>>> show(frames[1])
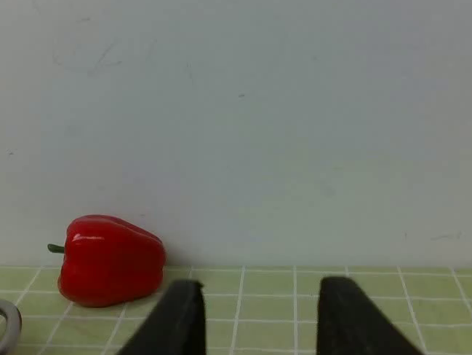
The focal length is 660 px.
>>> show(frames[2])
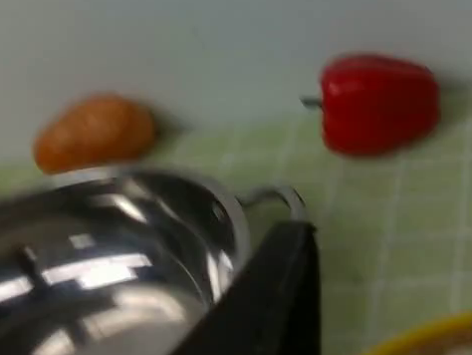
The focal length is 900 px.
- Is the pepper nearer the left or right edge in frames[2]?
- right
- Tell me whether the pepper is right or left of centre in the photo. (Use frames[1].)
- left
